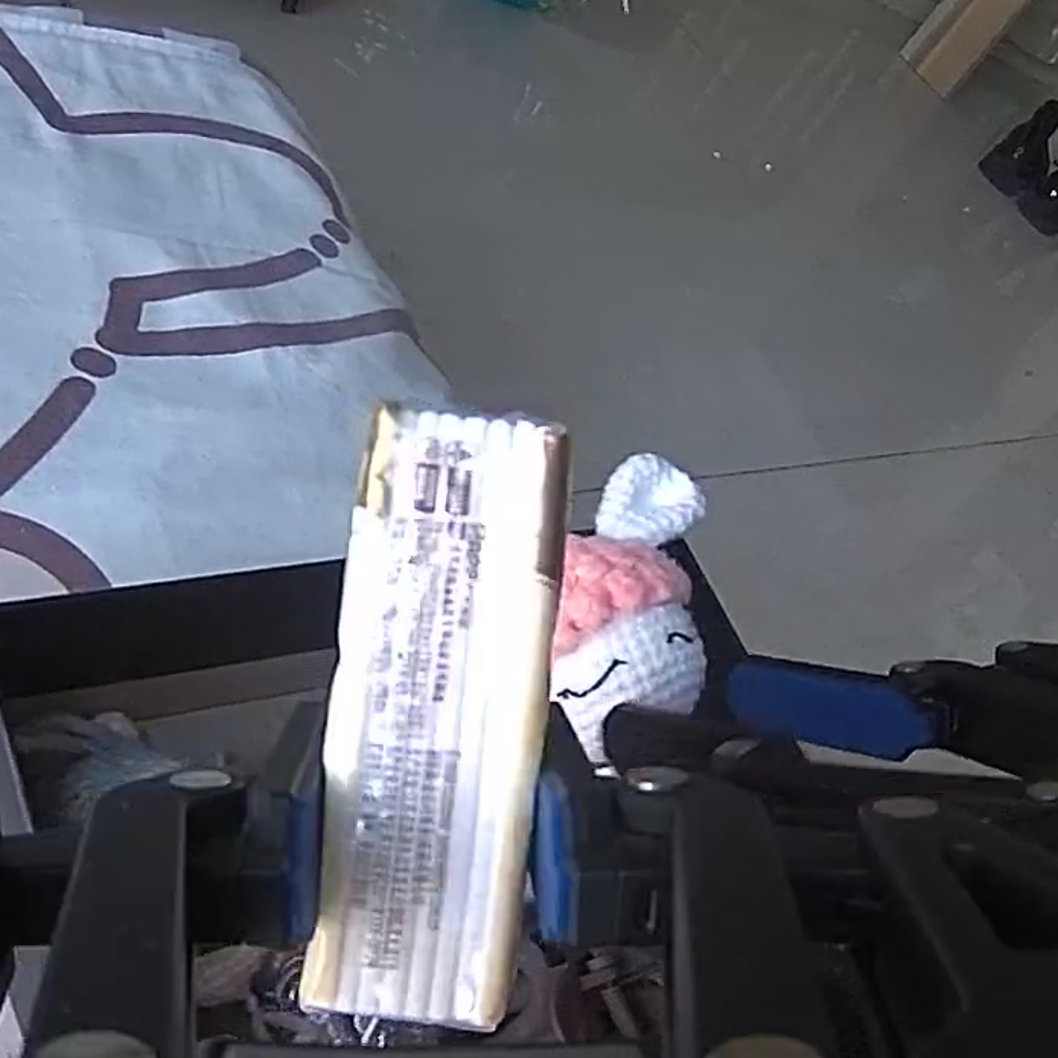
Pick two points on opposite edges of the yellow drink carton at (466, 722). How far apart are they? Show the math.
Actual size ≈ 2.4 cm
Edges: (327, 706), (545, 732)
Size in the image = √((545 − 327)² + (732 − 706)²) = 220 px
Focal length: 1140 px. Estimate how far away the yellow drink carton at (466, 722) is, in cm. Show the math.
Distance = focal length × actual size ÷ size in the image = 1140 × 2.4 ÷ 220 = 12.4 cm
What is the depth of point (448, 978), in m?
0.120
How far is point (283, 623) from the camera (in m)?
0.272
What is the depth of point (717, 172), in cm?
107.3
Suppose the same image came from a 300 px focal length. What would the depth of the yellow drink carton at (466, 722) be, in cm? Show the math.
Distance = focal length × actual size ÷ size in the image = 300 × 2.4 ÷ 220 = 3.3 cm
